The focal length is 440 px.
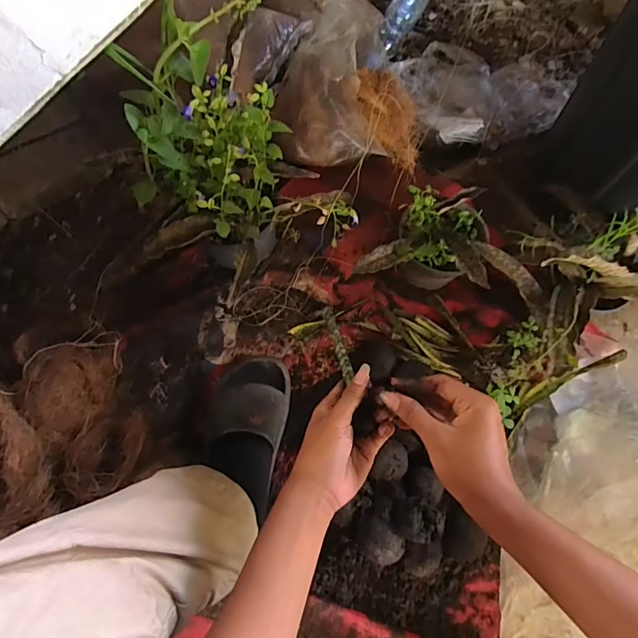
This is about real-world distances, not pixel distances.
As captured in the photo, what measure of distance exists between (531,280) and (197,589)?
0.578m

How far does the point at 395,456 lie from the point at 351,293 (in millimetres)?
276

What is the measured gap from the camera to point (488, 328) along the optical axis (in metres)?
0.733

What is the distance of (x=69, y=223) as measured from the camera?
782 mm

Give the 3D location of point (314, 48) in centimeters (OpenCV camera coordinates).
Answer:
(-0.8, -42.5, 68.6)

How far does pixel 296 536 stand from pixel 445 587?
0.337 m

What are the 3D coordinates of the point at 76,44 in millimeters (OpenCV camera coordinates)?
(-246, -279, 435)

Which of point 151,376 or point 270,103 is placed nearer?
point 270,103

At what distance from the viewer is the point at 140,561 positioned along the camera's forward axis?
342mm

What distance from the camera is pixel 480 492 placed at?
0.342 m

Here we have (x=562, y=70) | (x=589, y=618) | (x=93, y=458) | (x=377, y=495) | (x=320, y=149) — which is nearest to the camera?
(x=589, y=618)

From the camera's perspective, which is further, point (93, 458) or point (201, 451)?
point (201, 451)

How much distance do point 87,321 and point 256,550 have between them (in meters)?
0.494

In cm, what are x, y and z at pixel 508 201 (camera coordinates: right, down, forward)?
(35.4, -22.0, 83.6)

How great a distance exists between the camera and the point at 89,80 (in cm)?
77.2

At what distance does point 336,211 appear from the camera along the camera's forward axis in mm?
633

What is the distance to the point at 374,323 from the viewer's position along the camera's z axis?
723 mm

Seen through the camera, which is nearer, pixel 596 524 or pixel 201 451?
pixel 596 524

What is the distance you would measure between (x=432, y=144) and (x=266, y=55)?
0.352 metres

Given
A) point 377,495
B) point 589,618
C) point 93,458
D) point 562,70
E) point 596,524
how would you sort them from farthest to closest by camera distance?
1. point 562,70
2. point 377,495
3. point 93,458
4. point 596,524
5. point 589,618

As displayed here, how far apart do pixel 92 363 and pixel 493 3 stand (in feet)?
3.753

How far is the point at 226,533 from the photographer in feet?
1.509

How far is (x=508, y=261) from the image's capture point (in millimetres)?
661
